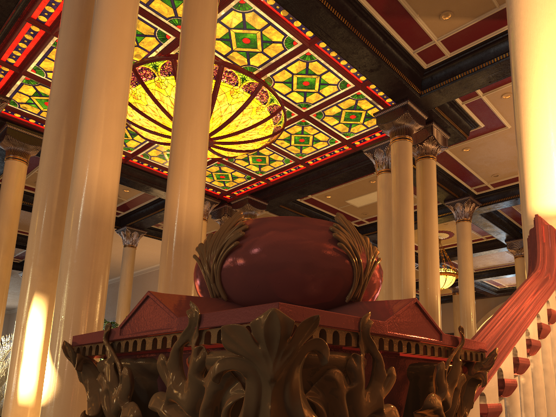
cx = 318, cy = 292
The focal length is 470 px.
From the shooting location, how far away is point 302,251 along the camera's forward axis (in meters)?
0.61

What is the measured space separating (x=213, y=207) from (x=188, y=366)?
1144cm

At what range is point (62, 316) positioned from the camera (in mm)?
3424

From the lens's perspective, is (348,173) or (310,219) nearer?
(310,219)

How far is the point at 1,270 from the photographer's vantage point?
26.3 ft

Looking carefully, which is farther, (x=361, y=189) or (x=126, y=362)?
(x=361, y=189)

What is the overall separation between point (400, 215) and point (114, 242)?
39.9ft

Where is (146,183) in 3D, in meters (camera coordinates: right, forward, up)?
(-3.86, 10.73, 2.47)

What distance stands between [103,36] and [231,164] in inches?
253

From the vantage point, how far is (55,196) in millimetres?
4211

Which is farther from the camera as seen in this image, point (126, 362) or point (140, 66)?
point (140, 66)

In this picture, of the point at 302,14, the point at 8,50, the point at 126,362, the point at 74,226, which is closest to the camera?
the point at 126,362

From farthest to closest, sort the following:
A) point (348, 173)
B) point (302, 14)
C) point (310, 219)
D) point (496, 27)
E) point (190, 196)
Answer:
point (348, 173) > point (496, 27) > point (302, 14) > point (190, 196) > point (310, 219)

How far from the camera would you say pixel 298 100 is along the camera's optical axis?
8017 mm

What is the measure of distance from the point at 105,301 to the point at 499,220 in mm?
12023

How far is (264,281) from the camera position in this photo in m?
0.62

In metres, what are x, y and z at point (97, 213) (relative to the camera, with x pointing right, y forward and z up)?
(-1.68, 3.62, 0.61)

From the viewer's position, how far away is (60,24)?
4.61 metres

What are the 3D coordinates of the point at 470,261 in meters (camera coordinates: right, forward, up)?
(3.64, 11.10, 0.72)

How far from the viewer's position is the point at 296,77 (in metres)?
7.45

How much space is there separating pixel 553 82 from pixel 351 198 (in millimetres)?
10135

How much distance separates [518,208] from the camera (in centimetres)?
1274

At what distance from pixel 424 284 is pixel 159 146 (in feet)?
19.7
